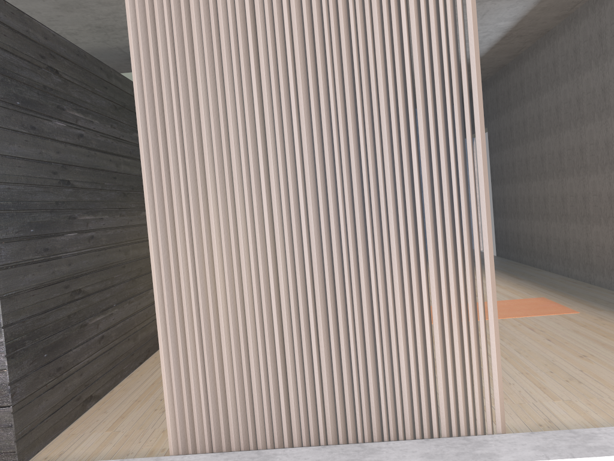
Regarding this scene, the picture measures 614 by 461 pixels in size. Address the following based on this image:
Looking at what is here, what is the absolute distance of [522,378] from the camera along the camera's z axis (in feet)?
9.61

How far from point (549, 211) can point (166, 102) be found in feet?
18.7

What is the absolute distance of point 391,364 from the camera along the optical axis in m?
1.76

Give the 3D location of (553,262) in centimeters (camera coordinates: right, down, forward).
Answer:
(295, 38, 636)

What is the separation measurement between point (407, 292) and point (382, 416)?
416mm

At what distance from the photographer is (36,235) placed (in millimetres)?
2639

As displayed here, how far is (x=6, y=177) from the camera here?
2429 mm

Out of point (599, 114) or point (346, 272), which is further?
point (599, 114)

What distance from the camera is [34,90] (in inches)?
107

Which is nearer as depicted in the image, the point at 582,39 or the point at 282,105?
the point at 282,105

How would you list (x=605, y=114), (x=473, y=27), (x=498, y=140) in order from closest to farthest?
(x=473, y=27) → (x=605, y=114) → (x=498, y=140)

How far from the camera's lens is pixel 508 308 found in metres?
4.69

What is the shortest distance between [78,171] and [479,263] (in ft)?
7.96

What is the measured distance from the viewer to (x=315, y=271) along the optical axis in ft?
5.67

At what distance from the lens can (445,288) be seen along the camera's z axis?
1.72m

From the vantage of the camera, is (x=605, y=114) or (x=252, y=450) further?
(x=605, y=114)

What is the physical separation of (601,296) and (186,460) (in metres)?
4.41

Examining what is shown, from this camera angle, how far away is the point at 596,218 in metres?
5.25

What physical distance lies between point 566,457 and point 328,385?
0.73 meters

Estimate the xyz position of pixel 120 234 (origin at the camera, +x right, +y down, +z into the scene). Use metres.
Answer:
(-1.29, 0.03, 3.69)

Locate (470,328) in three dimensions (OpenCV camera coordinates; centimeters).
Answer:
(53, 32, 172)

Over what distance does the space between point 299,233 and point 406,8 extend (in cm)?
80

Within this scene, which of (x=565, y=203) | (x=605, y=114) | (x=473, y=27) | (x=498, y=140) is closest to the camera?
(x=473, y=27)
